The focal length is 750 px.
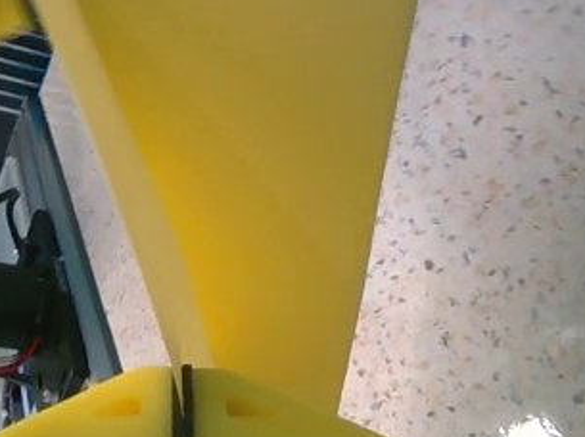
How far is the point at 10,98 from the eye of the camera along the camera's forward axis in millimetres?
789

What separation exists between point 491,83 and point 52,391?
1.241ft

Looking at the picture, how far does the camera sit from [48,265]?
1.864 feet

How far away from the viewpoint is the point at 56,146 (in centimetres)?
64.9

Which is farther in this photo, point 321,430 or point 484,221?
point 484,221

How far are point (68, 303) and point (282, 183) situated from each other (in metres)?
0.446

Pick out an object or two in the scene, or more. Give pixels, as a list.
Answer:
- paper (269,85)

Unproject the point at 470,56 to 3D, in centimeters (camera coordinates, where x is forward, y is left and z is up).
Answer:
(25.1, -5.7, 5.3)

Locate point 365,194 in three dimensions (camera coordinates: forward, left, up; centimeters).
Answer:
(12.0, -1.1, 0.4)

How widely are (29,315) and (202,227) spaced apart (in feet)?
1.505

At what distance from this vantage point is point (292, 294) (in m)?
0.122

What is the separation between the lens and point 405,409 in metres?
0.251

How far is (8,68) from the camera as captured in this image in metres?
0.770

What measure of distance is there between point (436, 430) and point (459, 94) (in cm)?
10.5

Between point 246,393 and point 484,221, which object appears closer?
point 246,393

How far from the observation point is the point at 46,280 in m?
0.547

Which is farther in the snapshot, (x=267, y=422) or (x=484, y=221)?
(x=484, y=221)

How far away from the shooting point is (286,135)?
0.370ft
